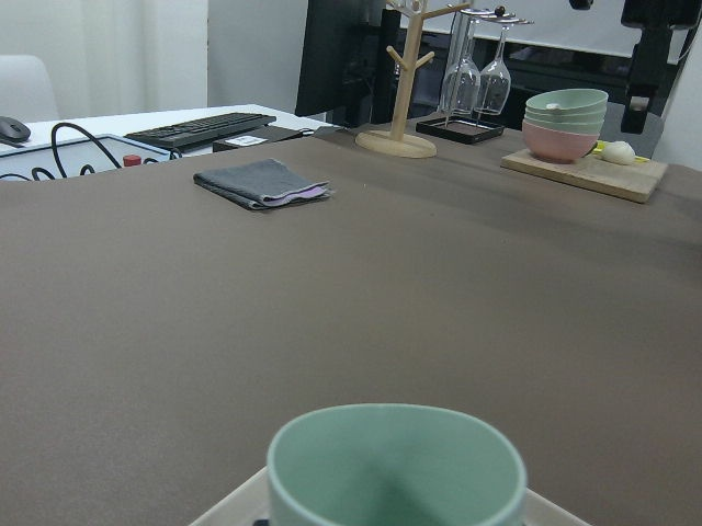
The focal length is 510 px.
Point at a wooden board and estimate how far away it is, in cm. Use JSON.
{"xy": [632, 181], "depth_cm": 84.4}
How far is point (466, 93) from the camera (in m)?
1.11
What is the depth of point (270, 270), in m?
0.43
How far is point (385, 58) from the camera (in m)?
1.15
